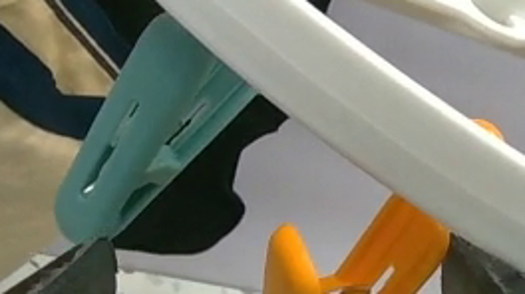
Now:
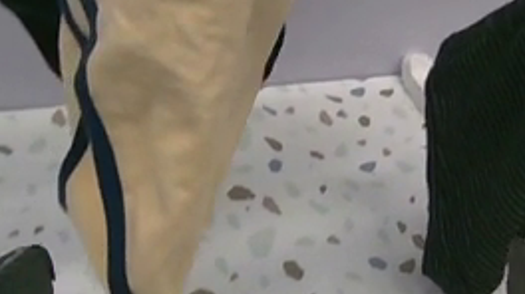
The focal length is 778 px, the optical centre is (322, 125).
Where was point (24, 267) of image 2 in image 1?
on the gripper
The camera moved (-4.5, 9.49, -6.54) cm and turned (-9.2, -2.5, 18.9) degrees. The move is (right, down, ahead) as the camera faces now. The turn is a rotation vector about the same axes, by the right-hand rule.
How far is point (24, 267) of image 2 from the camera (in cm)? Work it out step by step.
In image 1: it moves with the camera, so can't triangulate
Estimated depth ≈ 13.4 cm
